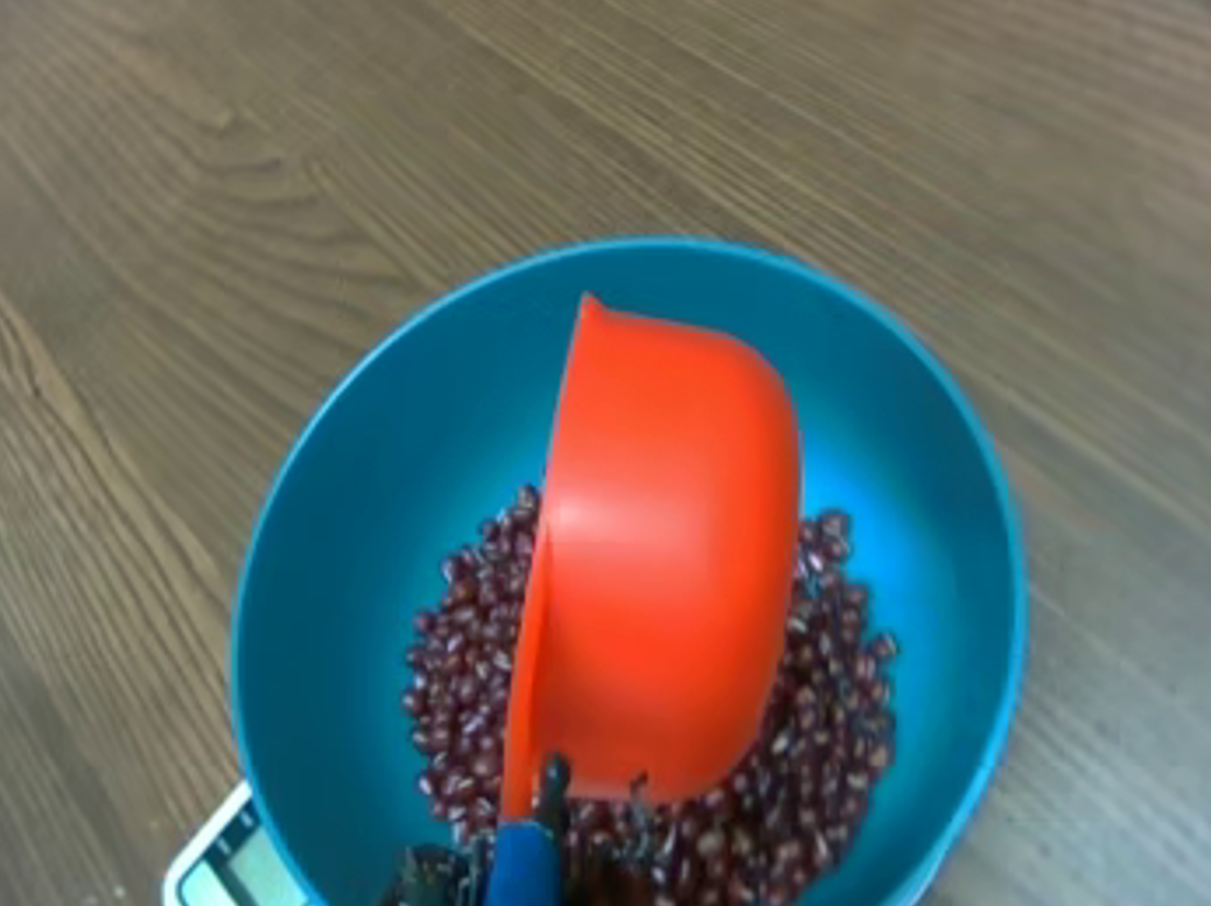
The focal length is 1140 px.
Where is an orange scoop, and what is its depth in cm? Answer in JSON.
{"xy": [649, 645], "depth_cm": 12.1}
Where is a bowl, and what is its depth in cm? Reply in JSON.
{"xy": [414, 453], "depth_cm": 29.3}
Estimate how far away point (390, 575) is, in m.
0.298
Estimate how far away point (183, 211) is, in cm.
46.4
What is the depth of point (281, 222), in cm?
44.6
